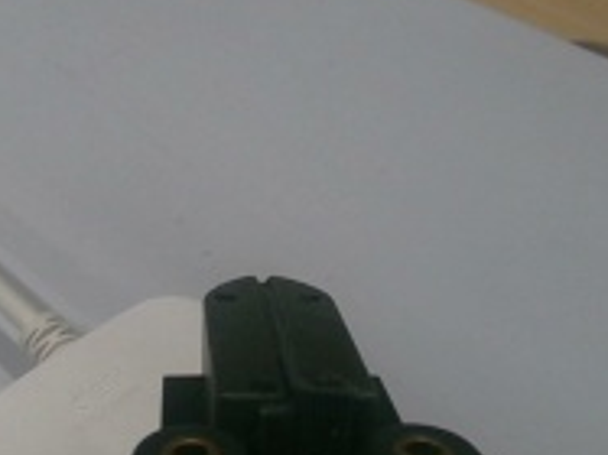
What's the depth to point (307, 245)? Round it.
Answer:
About 22 centimetres
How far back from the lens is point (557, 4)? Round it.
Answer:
About 33 centimetres
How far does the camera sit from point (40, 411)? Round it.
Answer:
About 14 centimetres
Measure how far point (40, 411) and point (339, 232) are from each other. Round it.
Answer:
About 11 centimetres
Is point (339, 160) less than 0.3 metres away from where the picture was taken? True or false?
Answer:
True
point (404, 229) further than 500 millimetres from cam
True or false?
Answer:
False
